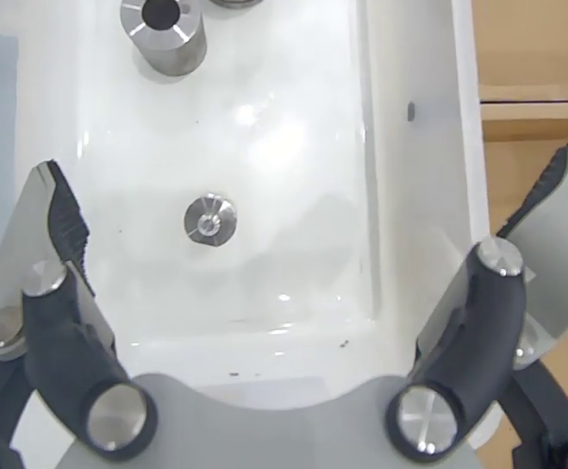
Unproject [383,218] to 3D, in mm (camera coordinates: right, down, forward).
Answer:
(58, -9, 249)

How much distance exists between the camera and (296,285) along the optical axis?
0.833 ft

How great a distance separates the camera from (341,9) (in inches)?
9.13

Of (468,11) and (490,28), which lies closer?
(468,11)

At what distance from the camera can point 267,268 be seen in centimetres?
25.1

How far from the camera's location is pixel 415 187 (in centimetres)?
20.1

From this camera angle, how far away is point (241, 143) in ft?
0.78

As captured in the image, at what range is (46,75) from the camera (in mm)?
221

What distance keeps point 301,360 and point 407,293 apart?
0.07m

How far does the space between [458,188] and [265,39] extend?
14.5cm

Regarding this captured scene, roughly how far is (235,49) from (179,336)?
0.554 feet

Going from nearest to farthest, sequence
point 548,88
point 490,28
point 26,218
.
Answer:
point 26,218
point 548,88
point 490,28

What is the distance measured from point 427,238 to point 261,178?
0.10 m

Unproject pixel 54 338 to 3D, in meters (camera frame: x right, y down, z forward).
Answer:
(-0.042, 0.018, 0.080)

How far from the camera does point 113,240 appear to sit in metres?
0.24

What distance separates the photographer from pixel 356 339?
260 millimetres

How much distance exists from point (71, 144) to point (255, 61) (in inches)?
4.54

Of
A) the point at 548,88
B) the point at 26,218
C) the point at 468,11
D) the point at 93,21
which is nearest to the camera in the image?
the point at 26,218

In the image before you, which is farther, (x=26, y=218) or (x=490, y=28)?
(x=490, y=28)

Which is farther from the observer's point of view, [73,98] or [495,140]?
[495,140]

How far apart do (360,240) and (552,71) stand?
0.17 metres

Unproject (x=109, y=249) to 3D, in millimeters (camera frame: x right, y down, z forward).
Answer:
(-99, 8, 241)

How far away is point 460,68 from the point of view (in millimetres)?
150
